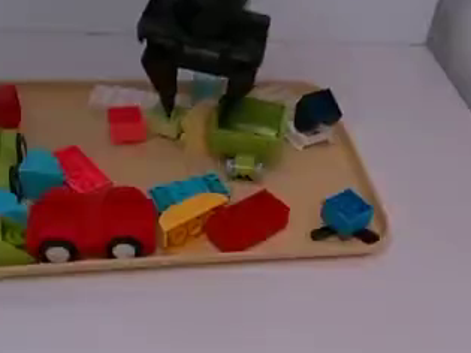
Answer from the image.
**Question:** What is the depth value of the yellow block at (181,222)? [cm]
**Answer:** 45.1 centimeters

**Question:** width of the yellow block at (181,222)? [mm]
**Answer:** 30 millimeters

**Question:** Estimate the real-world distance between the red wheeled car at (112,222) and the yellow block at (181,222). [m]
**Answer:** 0.051 meters

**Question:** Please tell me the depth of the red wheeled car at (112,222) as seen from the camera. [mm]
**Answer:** 443 millimeters

